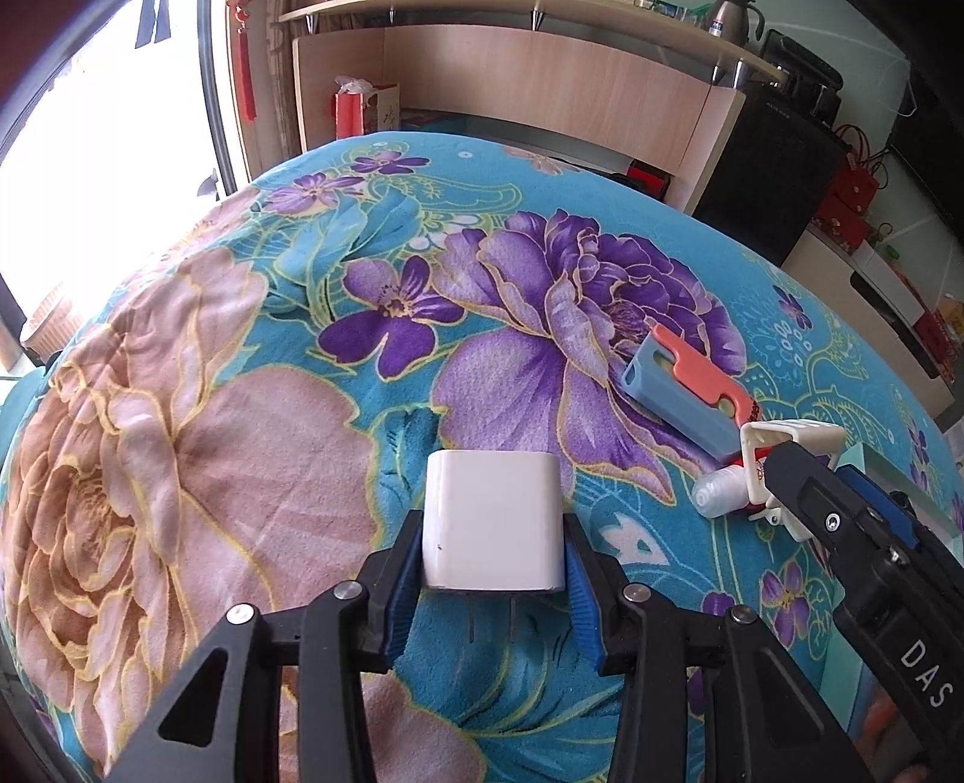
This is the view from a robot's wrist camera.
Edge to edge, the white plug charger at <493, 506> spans four centimetres.
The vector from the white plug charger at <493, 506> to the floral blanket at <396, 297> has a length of twelve centimetres.
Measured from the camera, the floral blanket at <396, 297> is seventeen centimetres away.
